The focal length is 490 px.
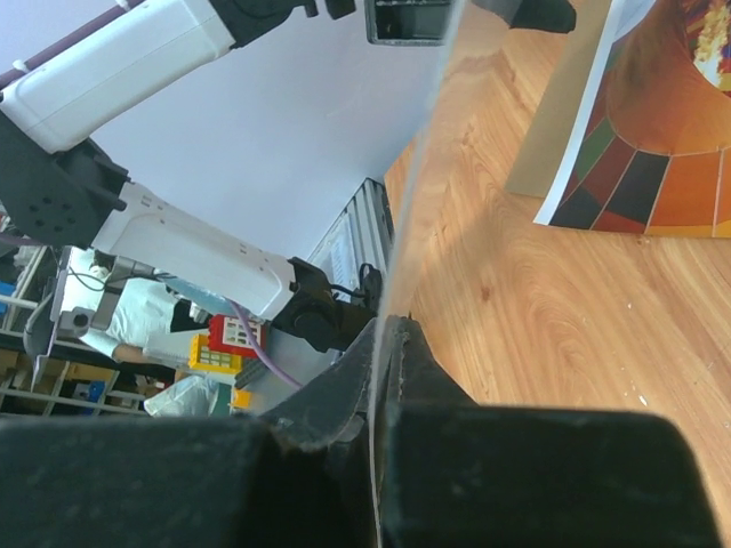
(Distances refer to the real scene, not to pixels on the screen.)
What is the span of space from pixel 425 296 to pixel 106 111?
0.37 m

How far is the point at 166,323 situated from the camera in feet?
3.33

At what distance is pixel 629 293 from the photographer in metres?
0.35

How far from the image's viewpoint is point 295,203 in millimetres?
877

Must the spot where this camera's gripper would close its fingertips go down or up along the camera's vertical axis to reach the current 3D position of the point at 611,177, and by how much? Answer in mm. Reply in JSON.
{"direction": "up", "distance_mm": 99}

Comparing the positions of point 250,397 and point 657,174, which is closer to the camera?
point 657,174

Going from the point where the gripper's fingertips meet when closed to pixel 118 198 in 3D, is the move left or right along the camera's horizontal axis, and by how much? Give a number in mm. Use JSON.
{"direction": "left", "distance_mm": 227}

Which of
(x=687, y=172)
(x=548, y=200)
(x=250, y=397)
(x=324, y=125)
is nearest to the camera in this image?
(x=687, y=172)

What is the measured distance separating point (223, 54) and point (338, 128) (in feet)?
1.29

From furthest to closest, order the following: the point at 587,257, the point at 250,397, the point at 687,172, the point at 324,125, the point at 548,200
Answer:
the point at 250,397 > the point at 324,125 > the point at 548,200 > the point at 587,257 > the point at 687,172

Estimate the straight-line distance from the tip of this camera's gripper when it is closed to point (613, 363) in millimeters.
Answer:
270

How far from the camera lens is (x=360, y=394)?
3.56 inches

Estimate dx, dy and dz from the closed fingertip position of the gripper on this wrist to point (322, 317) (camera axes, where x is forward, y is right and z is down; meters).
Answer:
(0.418, -0.055, 0.033)

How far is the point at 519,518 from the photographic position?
2.9 centimetres

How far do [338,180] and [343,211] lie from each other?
67 mm

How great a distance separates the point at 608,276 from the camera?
0.37 m

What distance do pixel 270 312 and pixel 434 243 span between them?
0.702 feet

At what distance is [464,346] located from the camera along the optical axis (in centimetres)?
49.8

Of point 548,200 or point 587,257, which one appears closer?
point 587,257

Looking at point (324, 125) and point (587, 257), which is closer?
point (587, 257)

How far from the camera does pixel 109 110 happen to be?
0.41 m

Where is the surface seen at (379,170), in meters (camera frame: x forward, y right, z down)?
(0.845, 0.026, -0.178)

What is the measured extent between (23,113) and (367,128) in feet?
1.59

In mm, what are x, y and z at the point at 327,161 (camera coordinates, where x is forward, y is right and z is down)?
(822, -62, -187)

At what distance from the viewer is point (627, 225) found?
1.206 feet

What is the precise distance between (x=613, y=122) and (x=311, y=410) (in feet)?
1.41

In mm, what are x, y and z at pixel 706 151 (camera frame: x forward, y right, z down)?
(328, 244, -88)
